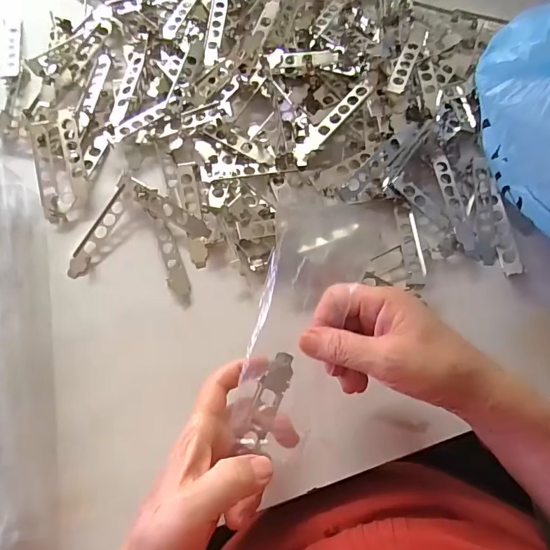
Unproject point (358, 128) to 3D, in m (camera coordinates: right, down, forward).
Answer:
(0.095, -0.167, 0.488)

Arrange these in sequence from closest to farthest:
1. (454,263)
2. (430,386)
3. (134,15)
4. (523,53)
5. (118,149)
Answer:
(430,386) → (523,53) → (454,263) → (118,149) → (134,15)

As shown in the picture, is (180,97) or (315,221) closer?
(315,221)

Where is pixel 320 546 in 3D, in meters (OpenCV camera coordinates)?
(0.034, 0.201, 0.319)

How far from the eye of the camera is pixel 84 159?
0.481 metres

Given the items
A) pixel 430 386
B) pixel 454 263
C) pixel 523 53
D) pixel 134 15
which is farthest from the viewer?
pixel 134 15

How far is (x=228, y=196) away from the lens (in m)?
0.451

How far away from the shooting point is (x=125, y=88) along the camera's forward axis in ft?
1.653

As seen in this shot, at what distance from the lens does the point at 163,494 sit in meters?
0.270

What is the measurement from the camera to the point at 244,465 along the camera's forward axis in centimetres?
26.7

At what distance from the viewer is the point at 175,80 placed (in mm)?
505

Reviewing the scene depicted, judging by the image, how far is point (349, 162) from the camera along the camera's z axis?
0.458m

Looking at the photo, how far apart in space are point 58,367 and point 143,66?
1.177 ft

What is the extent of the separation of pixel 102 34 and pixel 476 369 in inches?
22.26

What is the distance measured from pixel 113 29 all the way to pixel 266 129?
25.1cm

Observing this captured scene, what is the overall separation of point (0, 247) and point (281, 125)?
309 millimetres

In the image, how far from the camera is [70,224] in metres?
0.463

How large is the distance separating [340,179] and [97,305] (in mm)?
281

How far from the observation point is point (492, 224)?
0.450 m

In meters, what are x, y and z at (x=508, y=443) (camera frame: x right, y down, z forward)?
(0.168, 0.121, 0.309)

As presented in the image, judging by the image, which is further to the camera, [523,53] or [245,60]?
[245,60]

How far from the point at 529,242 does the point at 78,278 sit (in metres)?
0.468

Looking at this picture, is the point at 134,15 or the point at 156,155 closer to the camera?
the point at 156,155
